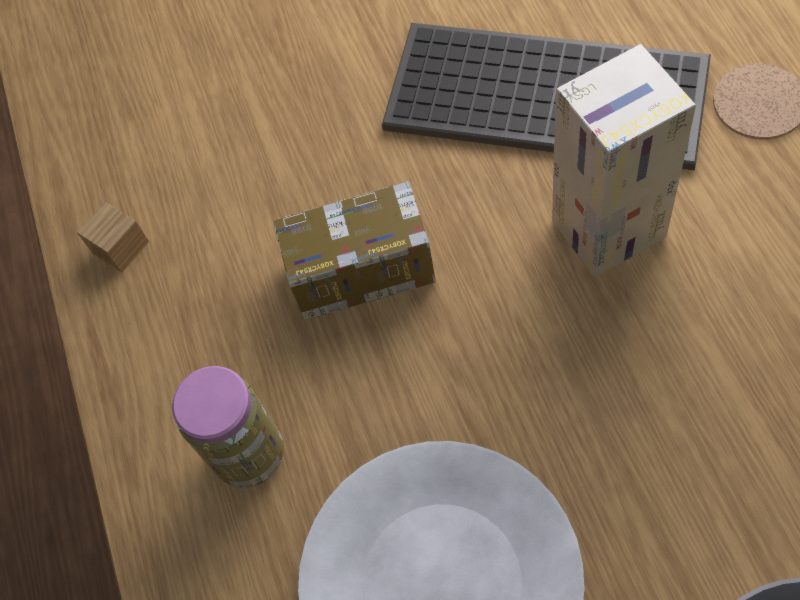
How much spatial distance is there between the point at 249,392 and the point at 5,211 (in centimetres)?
140.9

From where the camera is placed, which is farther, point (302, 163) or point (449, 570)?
point (302, 163)

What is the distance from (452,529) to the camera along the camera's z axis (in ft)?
2.781

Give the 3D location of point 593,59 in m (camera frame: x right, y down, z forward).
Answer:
(0.190, -0.236, 1.029)

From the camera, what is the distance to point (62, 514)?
5.699ft

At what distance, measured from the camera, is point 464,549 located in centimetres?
83.9

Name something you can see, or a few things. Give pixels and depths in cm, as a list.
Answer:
- box (618, 157): 78.0 cm

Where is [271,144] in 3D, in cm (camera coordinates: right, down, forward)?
(-12.8, -15.5, 104.7)

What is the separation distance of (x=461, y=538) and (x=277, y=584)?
0.153 metres

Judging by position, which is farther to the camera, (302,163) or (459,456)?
(302,163)

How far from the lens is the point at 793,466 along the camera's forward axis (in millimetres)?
843

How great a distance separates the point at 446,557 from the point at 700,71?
1.721ft

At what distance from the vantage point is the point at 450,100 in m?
1.025

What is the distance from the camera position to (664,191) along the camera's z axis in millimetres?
868

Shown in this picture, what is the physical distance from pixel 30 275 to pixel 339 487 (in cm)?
129.2

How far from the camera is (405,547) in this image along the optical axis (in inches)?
33.28

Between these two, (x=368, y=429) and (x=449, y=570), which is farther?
(x=368, y=429)

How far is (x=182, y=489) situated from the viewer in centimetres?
89.3
